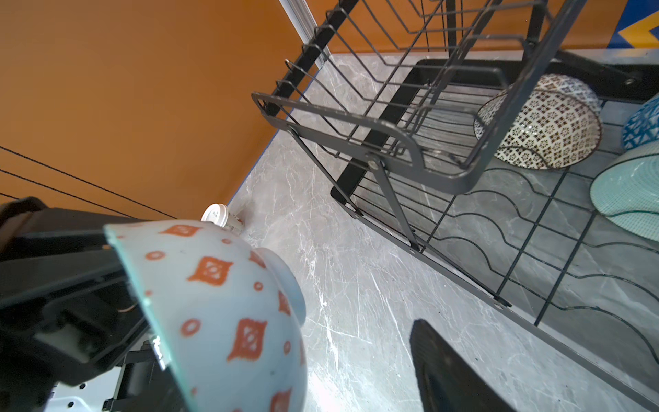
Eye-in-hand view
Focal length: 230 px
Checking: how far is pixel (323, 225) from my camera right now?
approximately 17.7 inches
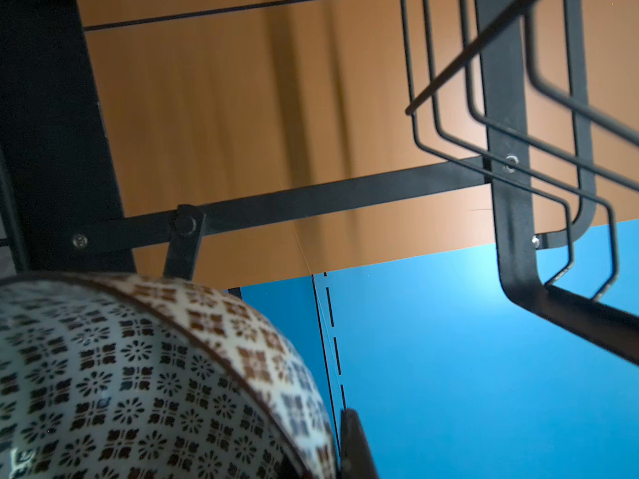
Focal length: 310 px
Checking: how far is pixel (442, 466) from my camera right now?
approximately 11.8 inches
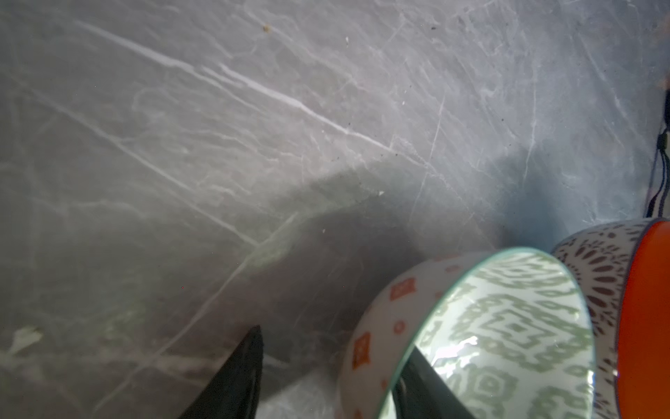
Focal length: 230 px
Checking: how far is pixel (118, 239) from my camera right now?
approximately 3.1 inches
